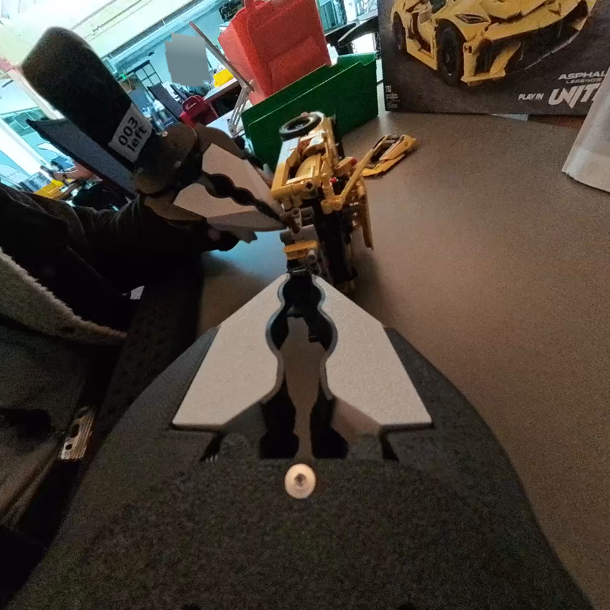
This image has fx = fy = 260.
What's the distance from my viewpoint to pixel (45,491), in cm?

From where the picture was taken, pixel (45,491) is about 28 cm away.

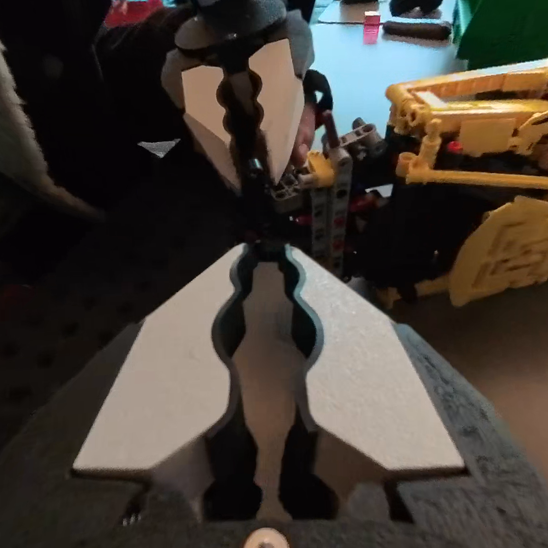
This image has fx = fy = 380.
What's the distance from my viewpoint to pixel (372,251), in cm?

From where the picture was taken, pixel (372,251) is about 20 cm away.

